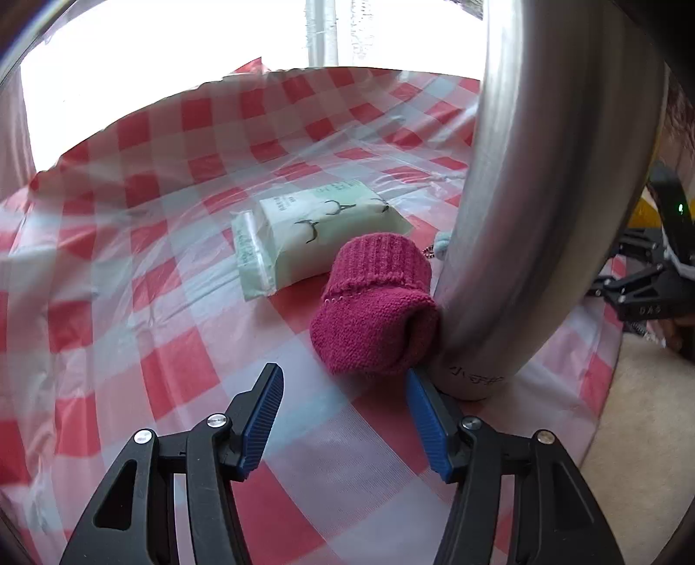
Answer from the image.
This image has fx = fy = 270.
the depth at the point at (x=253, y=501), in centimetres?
Maybe 10.2 cm.
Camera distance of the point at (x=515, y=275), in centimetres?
Roughly 7.2 cm from the viewpoint.
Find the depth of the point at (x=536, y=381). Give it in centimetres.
13.6 cm from the camera.
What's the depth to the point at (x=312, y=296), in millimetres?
Approximately 191 mm.
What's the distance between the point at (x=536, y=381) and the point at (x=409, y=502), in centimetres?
Around 11.0 cm.
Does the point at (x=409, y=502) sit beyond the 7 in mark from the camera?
no
